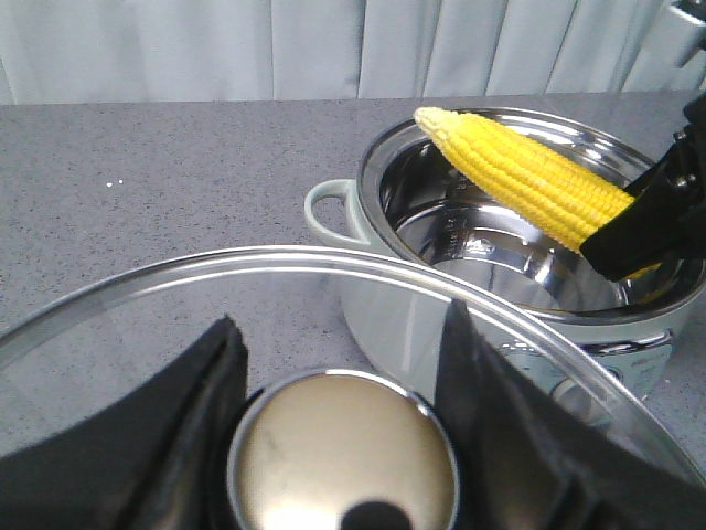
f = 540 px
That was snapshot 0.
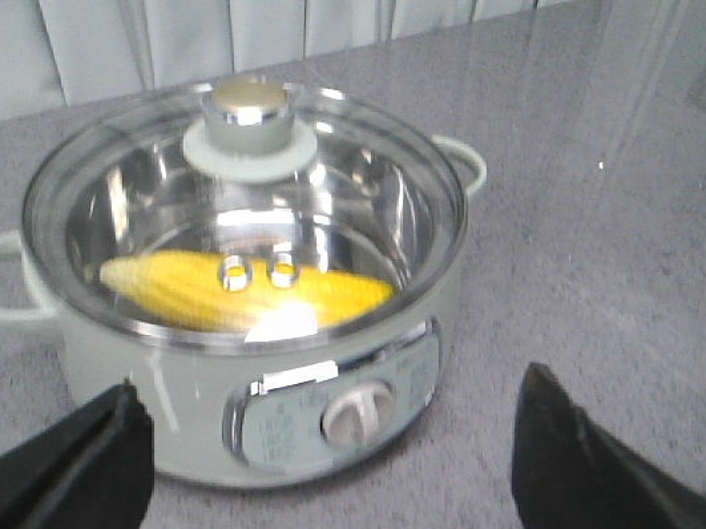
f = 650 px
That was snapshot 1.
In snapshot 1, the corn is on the left.
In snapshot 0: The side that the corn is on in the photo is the right.
